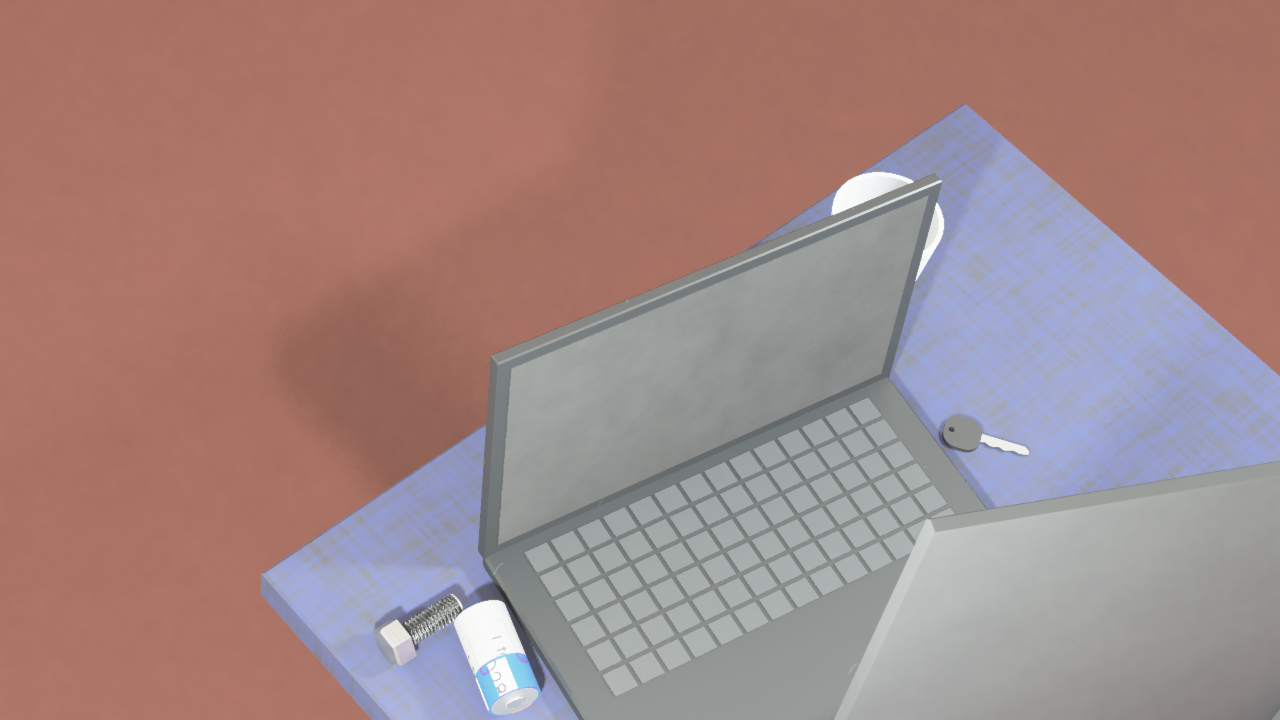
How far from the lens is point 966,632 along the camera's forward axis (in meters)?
1.036

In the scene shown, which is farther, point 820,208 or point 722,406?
point 820,208

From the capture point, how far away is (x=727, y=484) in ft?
4.977

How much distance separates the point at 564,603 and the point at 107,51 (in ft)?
4.122

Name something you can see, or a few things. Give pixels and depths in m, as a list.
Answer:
- key (973, 437): 1.577 m
- bolt (415, 630): 1.421 m

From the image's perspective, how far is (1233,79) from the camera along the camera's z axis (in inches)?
106.41

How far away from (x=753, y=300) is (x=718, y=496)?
155mm

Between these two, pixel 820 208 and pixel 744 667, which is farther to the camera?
pixel 820 208

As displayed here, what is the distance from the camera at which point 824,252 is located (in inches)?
56.05

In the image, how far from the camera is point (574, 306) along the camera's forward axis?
94.15 inches

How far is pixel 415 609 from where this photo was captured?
144.9cm

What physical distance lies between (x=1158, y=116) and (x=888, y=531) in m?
1.274

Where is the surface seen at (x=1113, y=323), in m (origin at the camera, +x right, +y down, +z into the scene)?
(0.330, -0.025, 1.653)

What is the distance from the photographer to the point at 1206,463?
5.234 ft

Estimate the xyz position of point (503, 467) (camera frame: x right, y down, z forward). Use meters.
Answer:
(-0.080, 0.063, 1.399)

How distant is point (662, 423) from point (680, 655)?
5.60 inches

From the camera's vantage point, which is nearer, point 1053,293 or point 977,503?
point 977,503

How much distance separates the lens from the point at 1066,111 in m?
2.638
